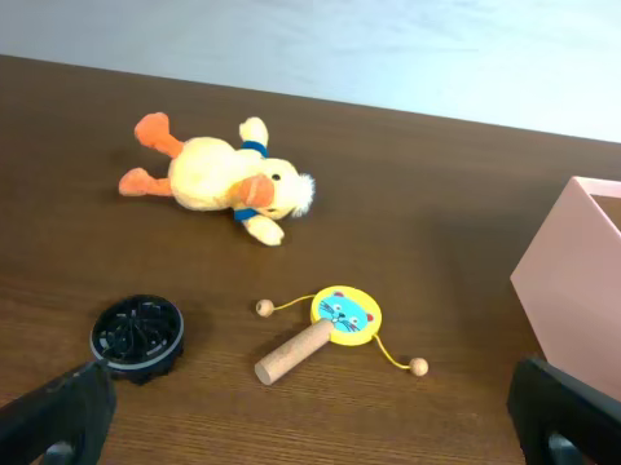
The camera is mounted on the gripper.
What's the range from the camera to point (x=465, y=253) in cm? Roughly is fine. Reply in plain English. I'd say 37 cm.
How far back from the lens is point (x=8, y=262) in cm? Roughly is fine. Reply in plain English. Approximately 30 cm.
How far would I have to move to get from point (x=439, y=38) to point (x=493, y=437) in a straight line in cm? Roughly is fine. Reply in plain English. I'd say 48 cm.
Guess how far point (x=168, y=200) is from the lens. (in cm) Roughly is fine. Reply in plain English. Its depth is about 38 cm.
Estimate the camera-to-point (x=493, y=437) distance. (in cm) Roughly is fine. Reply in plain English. Somewhere near 24 cm.
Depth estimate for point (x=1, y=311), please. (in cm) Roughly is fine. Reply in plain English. Point (x=1, y=311) sits about 27 cm away.
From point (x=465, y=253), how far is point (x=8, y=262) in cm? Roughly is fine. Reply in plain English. approx 36 cm
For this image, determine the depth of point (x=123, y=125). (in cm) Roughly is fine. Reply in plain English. Depth: 47 cm.
